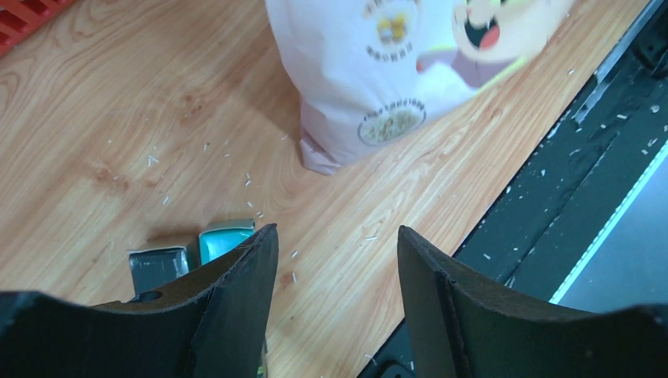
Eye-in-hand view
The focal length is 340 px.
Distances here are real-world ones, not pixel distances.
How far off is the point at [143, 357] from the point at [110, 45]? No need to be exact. The distance is about 30cm.
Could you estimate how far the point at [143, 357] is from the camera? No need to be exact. 5cm or so.
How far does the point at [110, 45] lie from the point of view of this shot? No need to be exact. Maybe 27cm.
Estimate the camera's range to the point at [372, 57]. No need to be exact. 19cm from the camera.
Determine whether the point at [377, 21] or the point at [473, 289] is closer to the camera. The point at [473, 289] is closer.
